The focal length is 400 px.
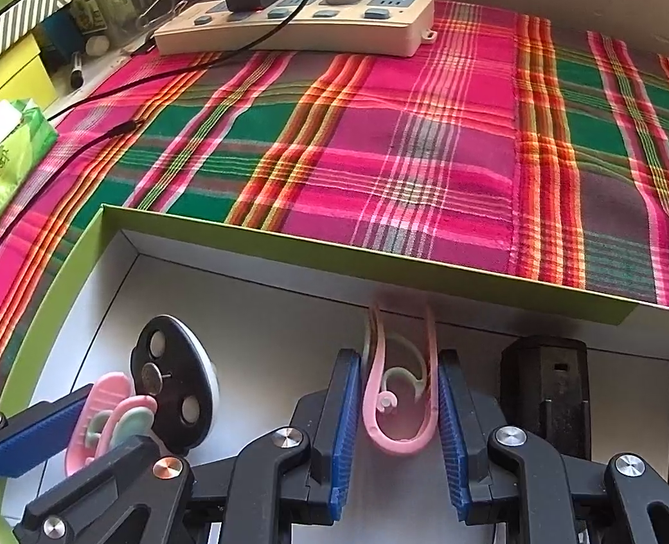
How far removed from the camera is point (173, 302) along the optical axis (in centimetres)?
15.7

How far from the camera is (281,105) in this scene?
8.81 inches

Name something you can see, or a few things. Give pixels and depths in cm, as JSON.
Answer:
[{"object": "white power strip", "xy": [300, 21], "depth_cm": 25.1}, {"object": "black block", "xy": [547, 397], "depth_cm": 9.4}, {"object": "black oval disc", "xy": [175, 391], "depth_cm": 11.6}]

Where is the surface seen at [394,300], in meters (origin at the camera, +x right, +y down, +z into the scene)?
(0.020, 0.009, 0.129)

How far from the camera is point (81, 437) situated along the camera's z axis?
0.111m

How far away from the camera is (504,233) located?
0.502ft

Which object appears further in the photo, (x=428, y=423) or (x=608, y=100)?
(x=608, y=100)

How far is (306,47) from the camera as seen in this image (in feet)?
0.868

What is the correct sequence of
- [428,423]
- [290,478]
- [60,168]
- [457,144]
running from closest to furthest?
[290,478]
[428,423]
[457,144]
[60,168]

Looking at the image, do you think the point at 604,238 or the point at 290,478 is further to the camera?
the point at 604,238

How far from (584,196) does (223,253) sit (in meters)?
0.162

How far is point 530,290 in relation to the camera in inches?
4.03

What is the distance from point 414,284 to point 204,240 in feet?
0.254

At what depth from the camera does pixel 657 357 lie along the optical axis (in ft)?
0.334

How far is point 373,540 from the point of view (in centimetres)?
10.0

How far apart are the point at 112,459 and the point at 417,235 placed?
139mm

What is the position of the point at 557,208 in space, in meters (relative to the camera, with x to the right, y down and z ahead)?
(0.100, -0.029, 0.156)

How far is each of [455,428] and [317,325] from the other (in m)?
0.071
